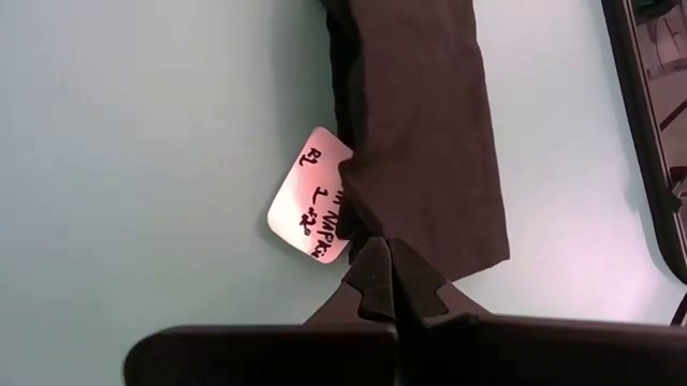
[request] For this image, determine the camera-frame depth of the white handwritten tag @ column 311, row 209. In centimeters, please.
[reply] Approximately 14.8 cm
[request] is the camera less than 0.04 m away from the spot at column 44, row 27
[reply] No
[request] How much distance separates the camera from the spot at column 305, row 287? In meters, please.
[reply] Approximately 0.146 m
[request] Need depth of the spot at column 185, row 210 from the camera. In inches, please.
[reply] Approximately 4.8 in
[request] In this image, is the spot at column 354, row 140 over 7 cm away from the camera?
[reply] Yes
